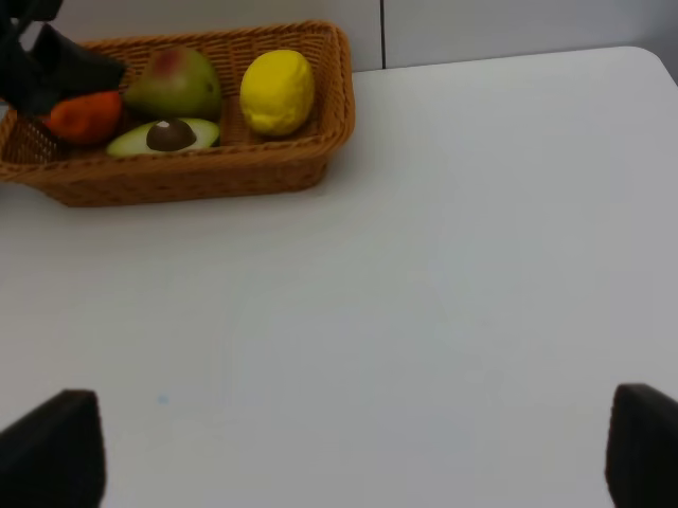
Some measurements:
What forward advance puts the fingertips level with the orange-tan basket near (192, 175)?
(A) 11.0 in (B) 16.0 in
B
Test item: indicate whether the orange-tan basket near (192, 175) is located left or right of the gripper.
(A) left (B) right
A
